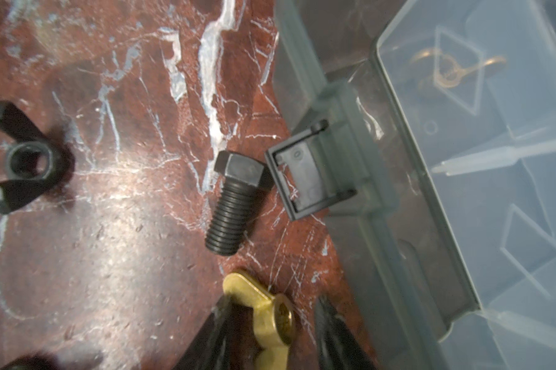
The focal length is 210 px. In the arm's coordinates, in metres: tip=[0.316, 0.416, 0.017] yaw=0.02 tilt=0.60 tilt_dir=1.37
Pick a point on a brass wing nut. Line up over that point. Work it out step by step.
Brass wing nut: pixel (271, 323)
Where the gripper would land: (268, 305)
Offset right in the image: about 0.000 m
Offset up in the image: about -0.004 m
Image right, in the arm's axes = (cos(yaw), sin(yaw)) = (cos(0.02), sin(0.02)) = (1.000, 0.020)
Image up, in the arm's axes = (-sin(yaw), cos(yaw)) = (-0.020, 1.000)
Move = offset right * image right + offset up * image up = 0.000 * (1.000, 0.020) + (-0.004) * (-0.020, 1.000) = (0.000, -0.004) m
New position = tip + move = (0.316, 0.416) + (0.000, -0.004) = (0.316, 0.412) m
Length of the move = sqrt(0.000^2 + (-0.004)^2) = 0.004 m
Lined up before moving (within 0.02 m)? 0.004 < 0.02, so yes
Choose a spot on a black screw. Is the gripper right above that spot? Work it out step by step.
Black screw: pixel (233, 205)
Where the gripper would land: (268, 305)
Offset right in the image: about -0.017 m
Offset up in the image: about 0.041 m
Image right, in the arm's axes = (cos(yaw), sin(yaw)) = (cos(0.02), sin(0.02)) = (1.000, 0.020)
Image up, in the arm's axes = (-sin(yaw), cos(yaw)) = (-0.020, 1.000)
Move = offset right * image right + offset up * image up = -0.017 * (1.000, 0.020) + 0.041 * (-0.020, 1.000) = (-0.018, 0.041) m
New position = tip + move = (0.316, 0.416) + (-0.018, 0.041) = (0.298, 0.457) m
Length of the move = sqrt((-0.018)^2 + 0.041^2) = 0.045 m
Lined up (within 0.02 m)? 0.045 >= 0.02, so no
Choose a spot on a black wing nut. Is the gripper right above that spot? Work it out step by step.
Black wing nut: pixel (27, 166)
Where the gripper would land: (268, 305)
Offset right in the image: about -0.108 m
Offset up in the image: about 0.058 m
Image right, in the arm's axes = (cos(yaw), sin(yaw)) = (cos(0.02), sin(0.02)) = (1.000, 0.020)
Image up, in the arm's axes = (-sin(yaw), cos(yaw)) = (-0.020, 1.000)
Move = offset right * image right + offset up * image up = -0.108 * (1.000, 0.020) + 0.058 * (-0.020, 1.000) = (-0.109, 0.056) m
New position = tip + move = (0.316, 0.416) + (-0.109, 0.056) = (0.207, 0.472) m
Length of the move = sqrt((-0.109)^2 + 0.056^2) = 0.123 m
Lined up (within 0.02 m)? 0.123 >= 0.02, so no
